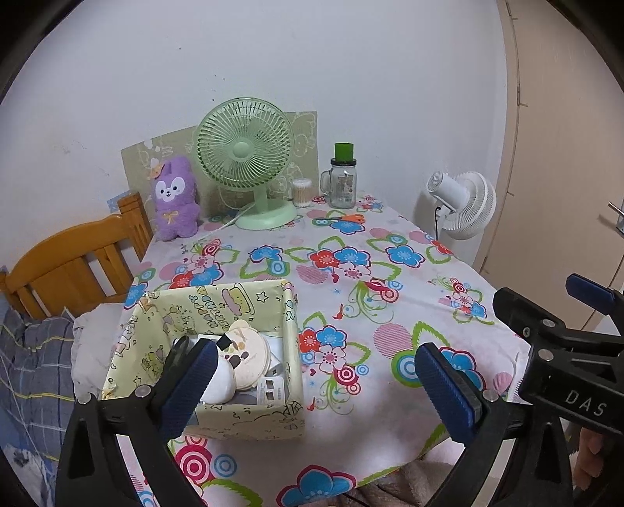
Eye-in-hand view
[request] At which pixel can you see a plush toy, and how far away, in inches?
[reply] <176, 199>, 20.5 inches
